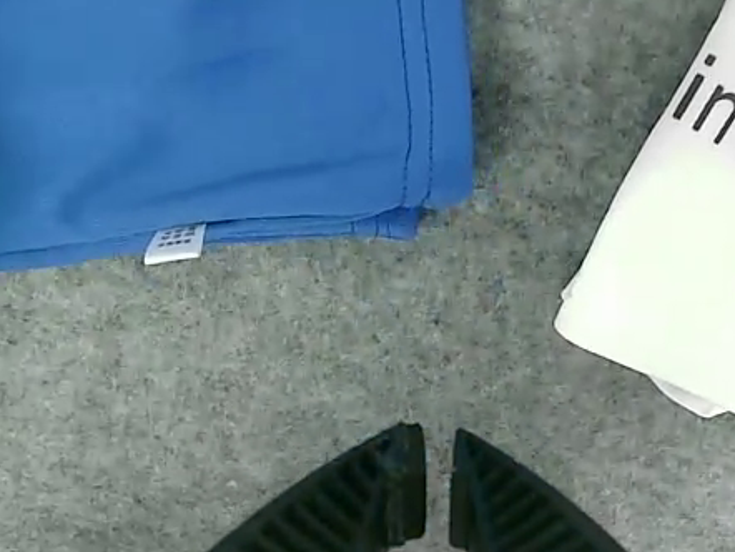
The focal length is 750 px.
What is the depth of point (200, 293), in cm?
22.9
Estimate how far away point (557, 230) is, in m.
0.23
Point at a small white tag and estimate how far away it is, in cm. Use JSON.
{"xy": [177, 243], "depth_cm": 21.3}
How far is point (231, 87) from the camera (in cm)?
20.3
